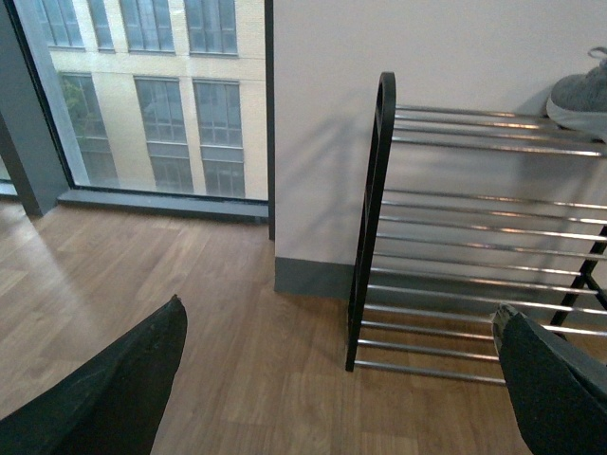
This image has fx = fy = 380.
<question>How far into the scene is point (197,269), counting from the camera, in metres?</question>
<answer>0.933 metres</answer>
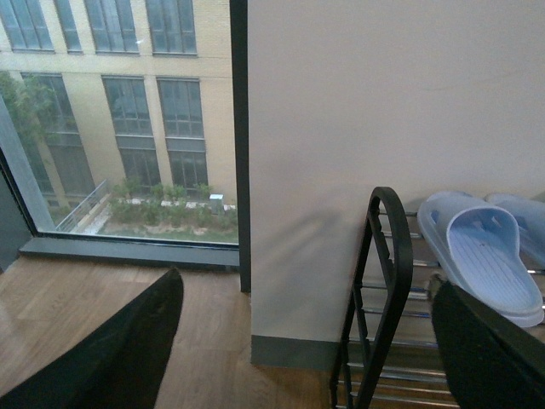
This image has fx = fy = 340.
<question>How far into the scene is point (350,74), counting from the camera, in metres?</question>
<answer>0.453 metres</answer>
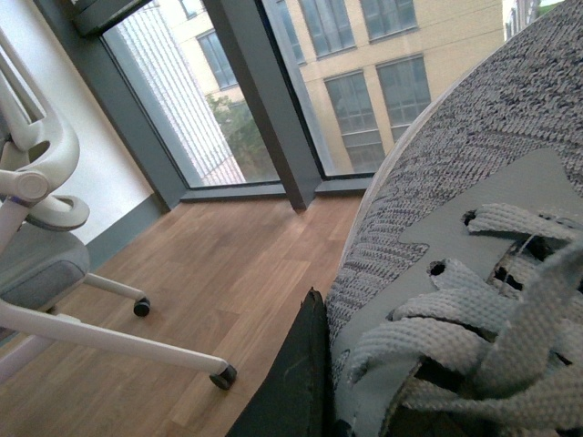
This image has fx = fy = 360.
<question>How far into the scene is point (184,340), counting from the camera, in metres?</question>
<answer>1.003 metres</answer>
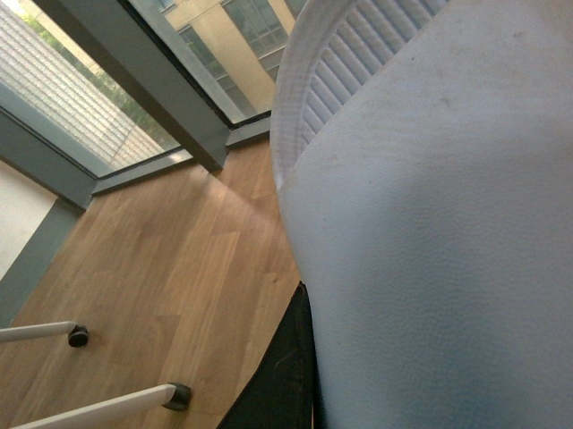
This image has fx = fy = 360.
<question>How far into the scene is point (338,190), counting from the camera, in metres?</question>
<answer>0.074 metres</answer>
